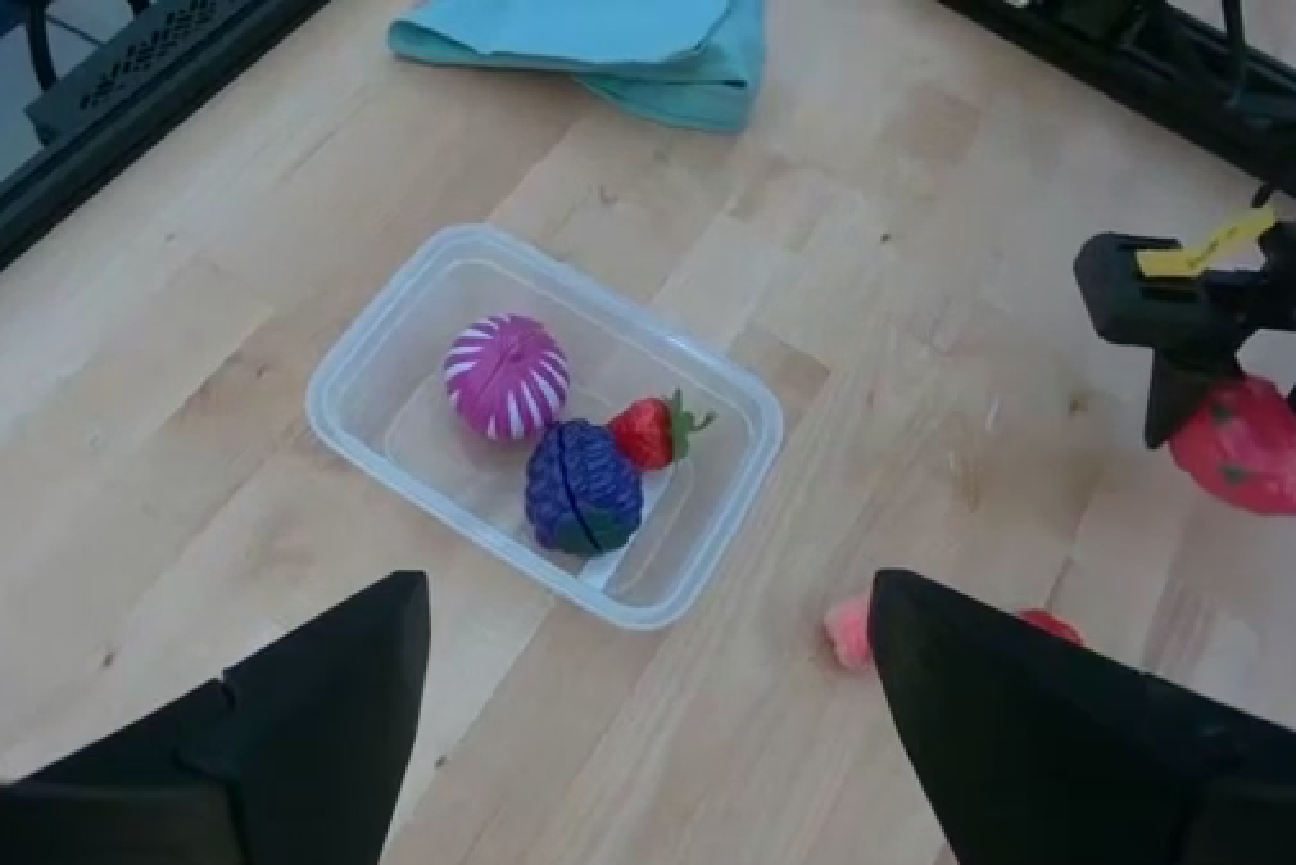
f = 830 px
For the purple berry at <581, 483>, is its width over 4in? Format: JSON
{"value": false}

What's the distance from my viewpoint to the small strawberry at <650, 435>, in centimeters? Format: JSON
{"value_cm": 36.1}

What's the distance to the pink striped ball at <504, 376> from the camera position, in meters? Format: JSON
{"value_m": 0.348}

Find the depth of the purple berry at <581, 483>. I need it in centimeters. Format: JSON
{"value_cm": 33.4}

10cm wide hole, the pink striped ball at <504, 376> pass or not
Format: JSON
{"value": true}

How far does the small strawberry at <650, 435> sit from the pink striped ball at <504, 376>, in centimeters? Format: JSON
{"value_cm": 6.8}

